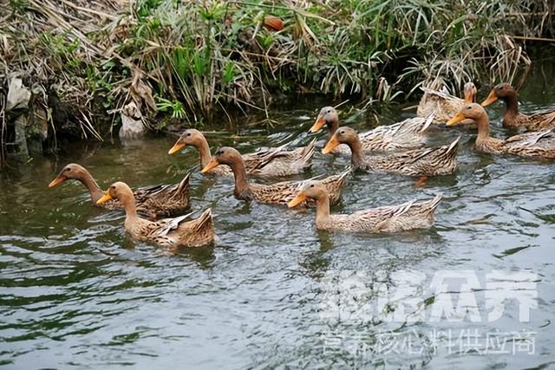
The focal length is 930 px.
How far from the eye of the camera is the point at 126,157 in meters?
10.9

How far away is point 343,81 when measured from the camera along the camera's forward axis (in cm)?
1241

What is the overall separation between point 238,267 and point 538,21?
28.2 ft

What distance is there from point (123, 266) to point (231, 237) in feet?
3.48

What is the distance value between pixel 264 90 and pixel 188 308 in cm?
594

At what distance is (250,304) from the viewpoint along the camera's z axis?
687 centimetres

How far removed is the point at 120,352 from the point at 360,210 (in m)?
3.34

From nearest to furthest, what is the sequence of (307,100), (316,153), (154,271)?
(154,271) < (316,153) < (307,100)

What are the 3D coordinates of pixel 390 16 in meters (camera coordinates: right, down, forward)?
(1.51, -2.25, 12.37)

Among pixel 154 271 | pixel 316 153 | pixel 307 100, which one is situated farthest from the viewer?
pixel 307 100

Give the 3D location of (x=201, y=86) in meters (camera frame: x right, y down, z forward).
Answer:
(-0.96, -1.25, 11.70)

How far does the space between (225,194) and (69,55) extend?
3.32 m

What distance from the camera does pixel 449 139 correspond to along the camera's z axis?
36.5 feet

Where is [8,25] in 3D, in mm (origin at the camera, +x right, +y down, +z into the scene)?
(-3306, -1959, 11359)

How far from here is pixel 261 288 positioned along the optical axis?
7.12 metres

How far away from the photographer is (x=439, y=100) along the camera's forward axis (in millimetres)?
11469

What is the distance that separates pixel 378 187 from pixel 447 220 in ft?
4.51

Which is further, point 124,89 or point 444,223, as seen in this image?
point 124,89

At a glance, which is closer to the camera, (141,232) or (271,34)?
(141,232)

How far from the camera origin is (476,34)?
488 inches

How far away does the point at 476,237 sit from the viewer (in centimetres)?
787

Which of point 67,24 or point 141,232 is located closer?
point 141,232

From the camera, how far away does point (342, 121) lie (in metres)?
11.8
